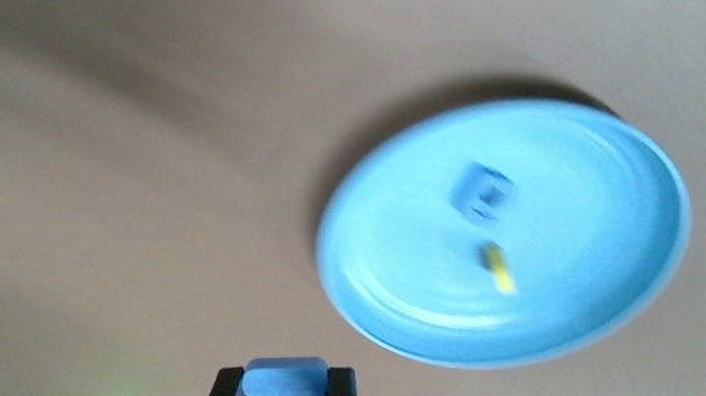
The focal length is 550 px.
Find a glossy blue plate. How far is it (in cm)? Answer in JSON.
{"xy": [504, 233], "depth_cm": 32.2}
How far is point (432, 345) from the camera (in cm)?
36.3
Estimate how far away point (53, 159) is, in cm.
30.5
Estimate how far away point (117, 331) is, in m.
0.395
